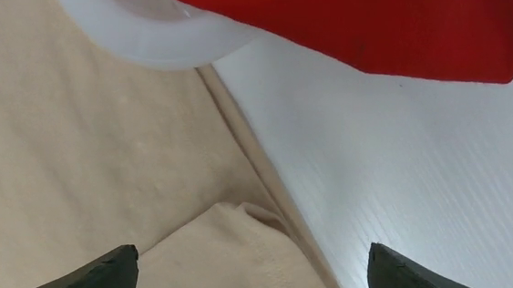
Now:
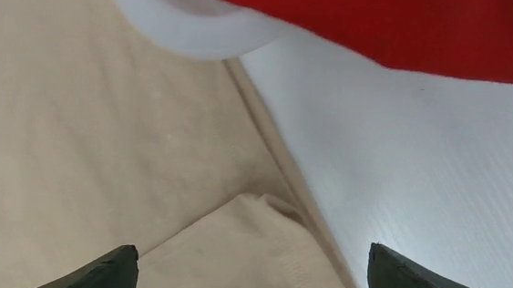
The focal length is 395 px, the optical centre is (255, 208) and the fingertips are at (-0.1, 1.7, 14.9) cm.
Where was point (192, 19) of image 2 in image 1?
[153, 25]
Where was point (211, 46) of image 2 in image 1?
[175, 54]
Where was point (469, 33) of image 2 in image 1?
[450, 36]
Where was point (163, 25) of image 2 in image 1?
[120, 34]
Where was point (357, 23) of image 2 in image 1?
[332, 30]
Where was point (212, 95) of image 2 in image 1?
[181, 100]
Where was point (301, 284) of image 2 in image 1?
out of view
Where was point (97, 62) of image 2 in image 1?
[56, 67]
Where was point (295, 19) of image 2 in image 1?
[264, 23]
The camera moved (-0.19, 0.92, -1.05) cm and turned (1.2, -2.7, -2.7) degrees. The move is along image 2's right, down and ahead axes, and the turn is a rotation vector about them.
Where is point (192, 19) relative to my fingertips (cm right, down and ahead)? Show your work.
Match in image 1: (153, 25)
Lens distortion: small
With the camera's turn undone = (153, 25) rotated by (-1.2, 2.7, 2.7) degrees = (182, 33)
Parallax in y = 33 - 19 = 14 px
Pixels from centre = 33 - 208 = -175 px
Depth = (focal length × move down - pixels from centre × move ahead) / parallax = (395 × 0.92 - (-175) × (-1.05)) / 14 = (363.4 - 183.75) / 14 = 179.65 / 14 = 12.8 cm
Right of the camera = (x - centre x) × depth / focal length = (192 - 255) × 12.8 / 395 = -2.0 cm
Down from the camera = (y - centre y) × depth / focal length = (19 - 208) × 12.8 / 395 = -6.1 cm
From the fingertips = (right, down, depth) - fingertips = (-2.0, -6.1, 12.8) - (-0.1, 1.7, 14.9) = (-1.9, -7.8, -2.1) cm
Would the fingertips close on that exact spot? no
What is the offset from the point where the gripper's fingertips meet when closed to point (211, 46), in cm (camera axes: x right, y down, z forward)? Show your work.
Match in image 1: (175, 54)
Lens distortion: small
With the camera's turn undone = (175, 54) rotated by (-1.2, 2.7, 2.7) degrees = (202, 62)
Parallax in y = 62 - 46 = 16 px
Pixels from centre = 62 - 208 = -146 px
Depth = (focal length × move down - pixels from centre × move ahead) / parallax = (395 × 0.92 - (-146) × (-1.05)) / 16 = (363.4 - 153.3) / 16 = 210.1 / 16 = 13.1 cm
Right of the camera = (x - centre x) × depth / focal length = (211 - 255) × 13.1 / 395 = -1.5 cm
Down from the camera = (y - centre y) × depth / focal length = (46 - 208) × 13.1 / 395 = -5.4 cm
From the fingertips = (right, down, depth) - fingertips = (-1.5, -5.4, 13.1) - (-0.1, 1.7, 14.9) = (-1.4, -7.1, -1.8) cm
Would the fingertips close on that exact spot? no
